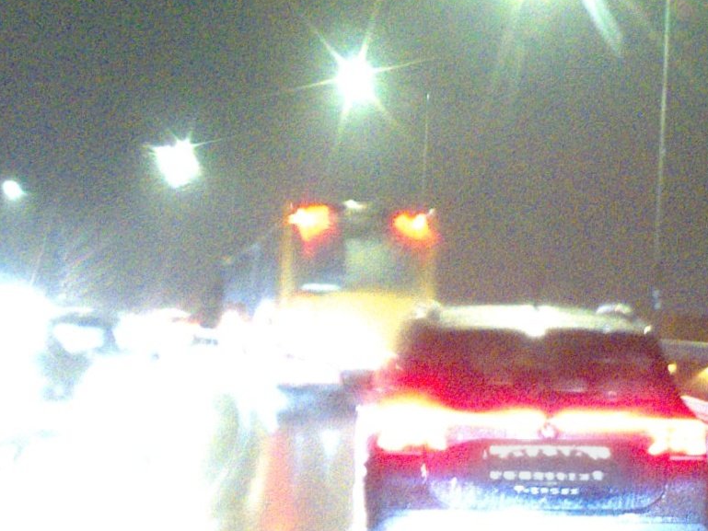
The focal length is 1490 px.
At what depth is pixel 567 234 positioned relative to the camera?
6258 mm

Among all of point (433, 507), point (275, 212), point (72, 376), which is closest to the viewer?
point (433, 507)

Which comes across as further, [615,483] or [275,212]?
[275,212]

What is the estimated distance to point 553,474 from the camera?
6231mm

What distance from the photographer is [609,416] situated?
20.6 feet

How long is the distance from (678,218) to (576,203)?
45cm

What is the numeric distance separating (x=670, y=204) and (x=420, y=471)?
4.99 feet

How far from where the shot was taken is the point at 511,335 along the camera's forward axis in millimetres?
6299

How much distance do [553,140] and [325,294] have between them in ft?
53.4

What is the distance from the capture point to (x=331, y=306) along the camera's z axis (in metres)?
22.6

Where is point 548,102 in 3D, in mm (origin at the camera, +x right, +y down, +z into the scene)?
(815, -654, 6214)

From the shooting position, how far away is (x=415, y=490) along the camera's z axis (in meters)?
6.26

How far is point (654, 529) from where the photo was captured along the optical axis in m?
6.18

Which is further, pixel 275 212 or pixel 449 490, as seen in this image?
pixel 275 212

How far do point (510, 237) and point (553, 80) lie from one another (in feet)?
2.27

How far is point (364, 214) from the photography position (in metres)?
22.8

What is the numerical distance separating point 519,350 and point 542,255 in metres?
0.40

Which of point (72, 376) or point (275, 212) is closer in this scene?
point (72, 376)

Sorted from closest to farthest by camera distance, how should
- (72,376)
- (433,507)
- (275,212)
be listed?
(433,507), (72,376), (275,212)

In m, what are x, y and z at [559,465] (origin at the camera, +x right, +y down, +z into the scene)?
(0.87, 0.80, 6.21)

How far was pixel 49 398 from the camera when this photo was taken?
15126mm

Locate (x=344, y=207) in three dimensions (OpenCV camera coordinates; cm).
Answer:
(-12, -84, 2277)

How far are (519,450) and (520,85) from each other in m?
1.50
